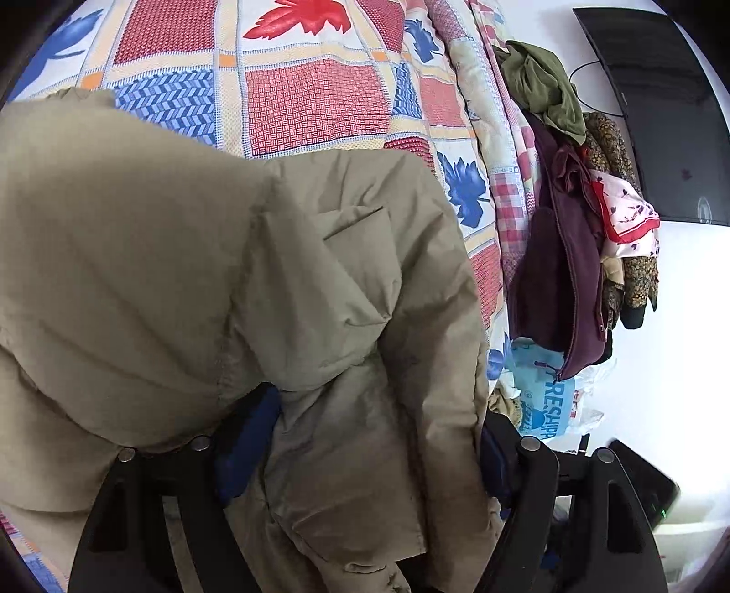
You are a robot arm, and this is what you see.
Estimate the distance from the camera to the spot at (x=514, y=125). Use a full sentence.
Measured from the camera, the spot at (x=514, y=125) is 36 centimetres away.
Does the camera see the spot at (x=528, y=411) from a shorter distance than the spot at (x=364, y=80)?
Nope.
From where the camera sits, does the spot at (x=590, y=256) lie nearer than the spot at (x=585, y=395)?
Yep.
camera to the spot at (x=492, y=367) distance pls
Use a full sentence.
The spot at (x=492, y=367) appears at a camera distance of 38 centimetres.
